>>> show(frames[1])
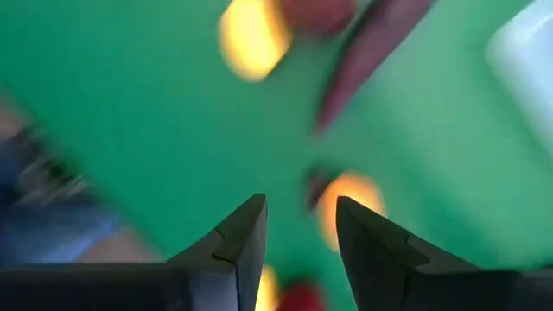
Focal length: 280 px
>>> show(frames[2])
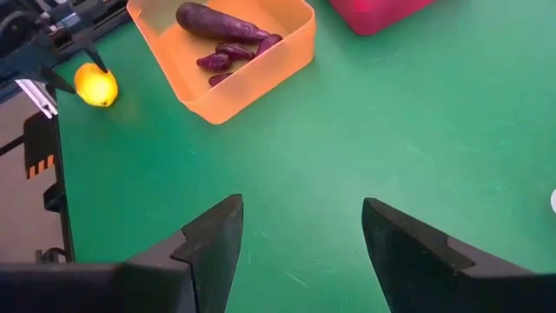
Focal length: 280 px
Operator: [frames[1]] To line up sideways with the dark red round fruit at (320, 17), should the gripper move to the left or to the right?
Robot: Right.
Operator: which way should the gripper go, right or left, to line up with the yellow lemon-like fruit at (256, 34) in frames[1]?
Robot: Left.
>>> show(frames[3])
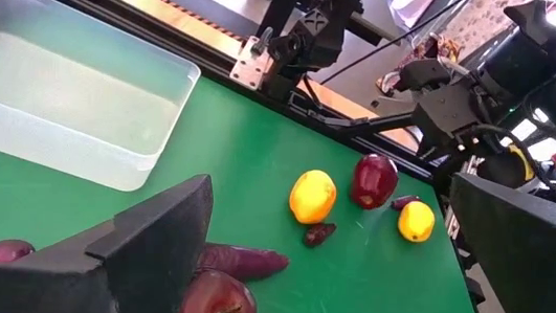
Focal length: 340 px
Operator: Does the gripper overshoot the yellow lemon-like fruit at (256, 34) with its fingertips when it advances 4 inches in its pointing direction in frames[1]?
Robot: No.
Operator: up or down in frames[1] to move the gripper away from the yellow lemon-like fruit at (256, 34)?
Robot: Down.
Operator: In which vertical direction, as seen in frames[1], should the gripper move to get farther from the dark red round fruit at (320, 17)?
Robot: Down.
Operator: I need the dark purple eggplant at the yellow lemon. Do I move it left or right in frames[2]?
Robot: Left.
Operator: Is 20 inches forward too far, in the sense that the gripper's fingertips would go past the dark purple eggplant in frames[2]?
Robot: Yes.
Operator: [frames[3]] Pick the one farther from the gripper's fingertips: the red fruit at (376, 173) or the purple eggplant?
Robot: The red fruit.
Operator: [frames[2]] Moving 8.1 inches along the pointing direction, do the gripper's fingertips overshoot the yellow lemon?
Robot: No.
